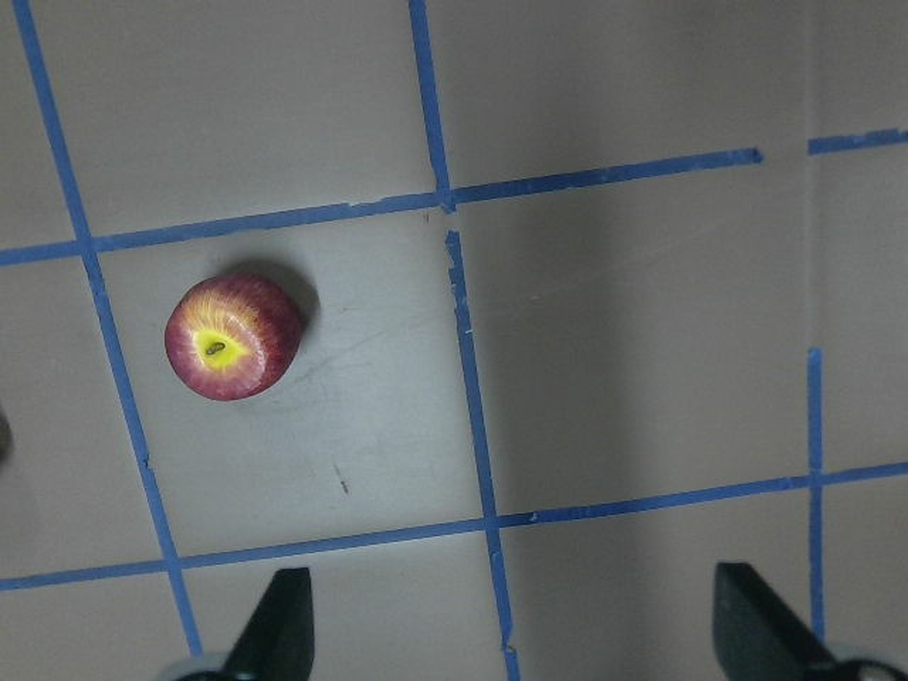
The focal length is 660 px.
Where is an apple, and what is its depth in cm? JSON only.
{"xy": [234, 327], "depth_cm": 39.4}
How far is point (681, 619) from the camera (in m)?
0.515
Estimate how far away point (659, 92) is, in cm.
41.3
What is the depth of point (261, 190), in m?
0.425
